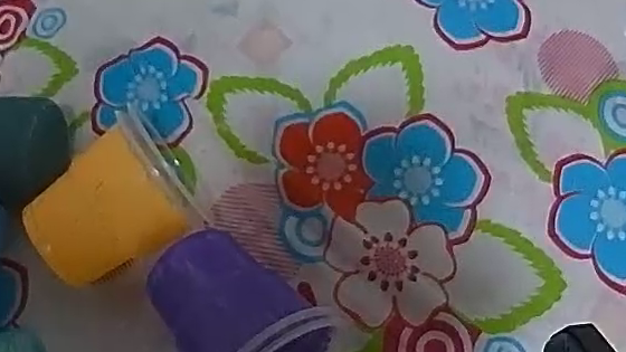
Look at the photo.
Input: Reading the image from its top edge downward, does the purple cup at pixel (235, 307) come before the orange cup at pixel (107, 209)?
Output: no
Input: With zero at the image's left edge, would a horizontal ruler reading at the orange cup at pixel (107, 209) exceed one at the purple cup at pixel (235, 307)?
Output: no
Input: Sweeping your eyes across from the left edge, would the orange cup at pixel (107, 209) be seen after or before the midpoint?
Output: before
